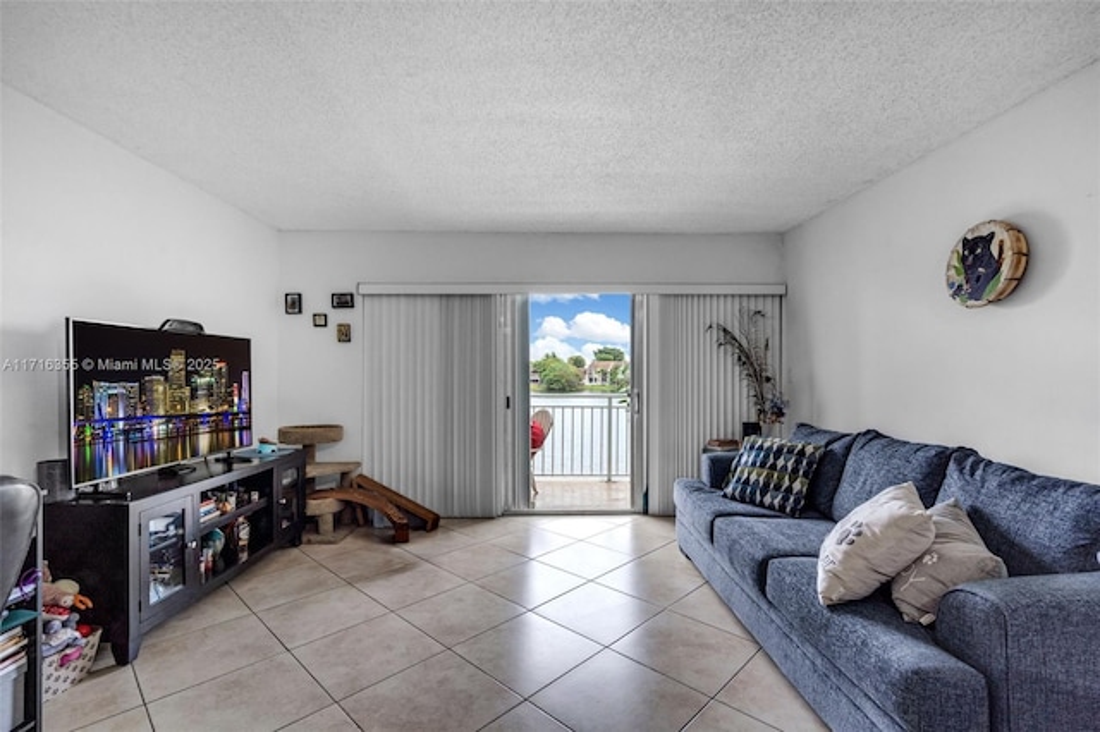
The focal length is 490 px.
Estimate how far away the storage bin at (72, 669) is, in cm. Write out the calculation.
Edge pixels: (100, 629), (45, 700)
Actual size ≈ 35.3 cm
Apparent size = √((100 − 45)² + (700 − 629)²) = 90 px
Depth = focal length × actual size ÷ apparent size = 490 × 35.3 ÷ 90 = 192.2 cm
